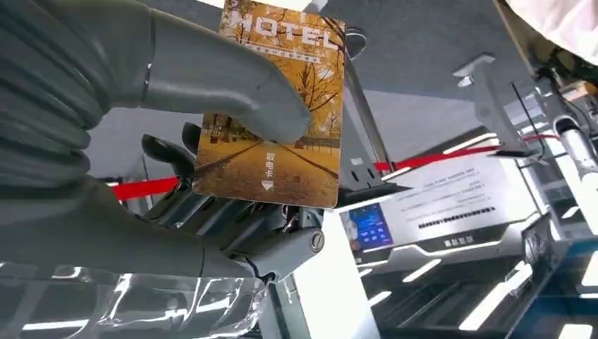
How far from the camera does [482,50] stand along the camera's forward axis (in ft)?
8.866

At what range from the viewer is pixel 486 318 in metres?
3.387

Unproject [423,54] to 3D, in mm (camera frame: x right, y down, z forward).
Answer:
(1004, -944, 2453)

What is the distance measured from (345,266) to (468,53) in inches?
102.67

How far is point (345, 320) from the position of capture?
11.200ft

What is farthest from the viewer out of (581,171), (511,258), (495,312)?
(511,258)

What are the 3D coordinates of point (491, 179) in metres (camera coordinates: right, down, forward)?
(3.649, 0.156, 5.739)

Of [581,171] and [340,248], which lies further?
[340,248]

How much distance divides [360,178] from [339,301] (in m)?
2.653

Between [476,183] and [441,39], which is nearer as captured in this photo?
[441,39]

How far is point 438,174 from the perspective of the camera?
6.157 meters

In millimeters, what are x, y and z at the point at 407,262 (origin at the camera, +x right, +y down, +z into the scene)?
(2334, 1952, 6535)

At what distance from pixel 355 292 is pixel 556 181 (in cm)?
432.2

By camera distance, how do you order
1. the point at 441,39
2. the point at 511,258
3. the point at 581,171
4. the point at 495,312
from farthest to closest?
the point at 511,258 > the point at 495,312 > the point at 441,39 > the point at 581,171

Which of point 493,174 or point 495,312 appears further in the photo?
point 493,174

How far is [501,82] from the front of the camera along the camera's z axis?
379.6 centimetres

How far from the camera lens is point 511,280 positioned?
3855mm

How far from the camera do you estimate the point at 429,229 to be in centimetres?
632.3

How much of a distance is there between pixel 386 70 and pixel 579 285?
348.9 centimetres

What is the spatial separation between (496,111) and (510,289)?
7.709 feet

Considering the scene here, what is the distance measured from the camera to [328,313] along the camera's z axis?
3.310 meters

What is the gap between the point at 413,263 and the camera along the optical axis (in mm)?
6490

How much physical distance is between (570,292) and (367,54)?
358.7 centimetres
